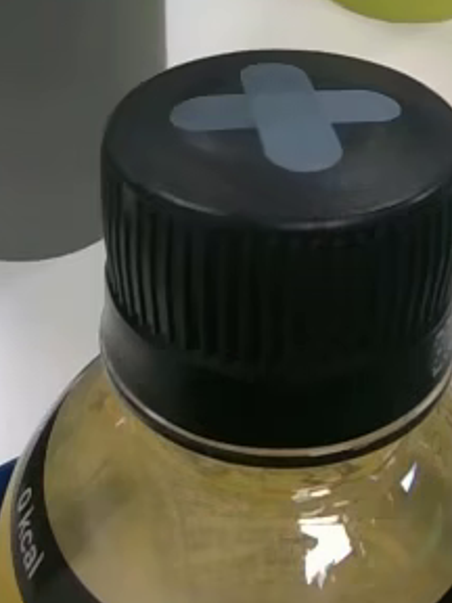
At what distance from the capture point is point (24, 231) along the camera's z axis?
43.5 cm

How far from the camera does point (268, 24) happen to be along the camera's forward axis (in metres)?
0.553

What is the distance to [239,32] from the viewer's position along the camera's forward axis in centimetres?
55.0

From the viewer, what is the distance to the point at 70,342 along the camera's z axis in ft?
1.436

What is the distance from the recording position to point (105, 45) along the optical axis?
0.344 meters

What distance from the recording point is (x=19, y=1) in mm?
296

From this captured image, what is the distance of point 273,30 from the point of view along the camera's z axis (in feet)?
1.805
